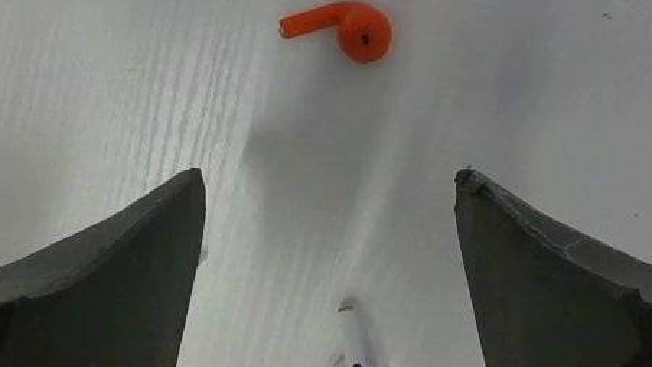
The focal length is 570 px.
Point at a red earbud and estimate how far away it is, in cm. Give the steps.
Position in the image: (367, 32)
Opposite edges: (302, 13), (390, 42)
Span in pixels = √((390 − 302)² + (42 − 13)²) = 93 px
Real span ≈ 2.7 cm
Distance from the camera = focal length × real span ÷ span in pixels = 570 × 2.7 ÷ 93 = 16.5 cm
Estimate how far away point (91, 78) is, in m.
0.175
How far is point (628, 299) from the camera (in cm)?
6.6
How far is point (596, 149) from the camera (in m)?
0.168
